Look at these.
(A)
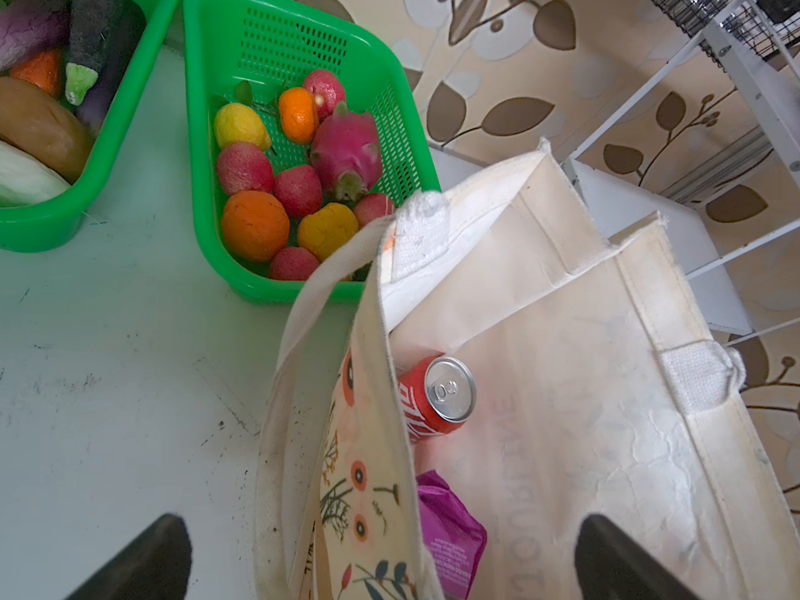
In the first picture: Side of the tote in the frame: right.
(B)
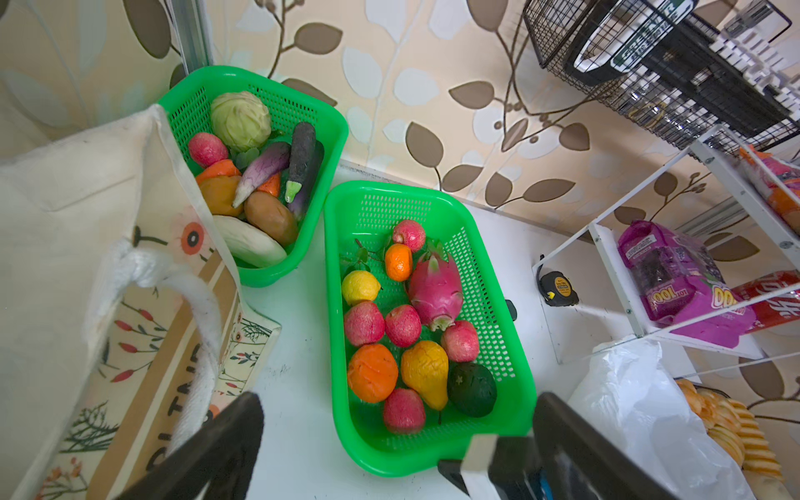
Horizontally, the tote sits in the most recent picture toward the left.
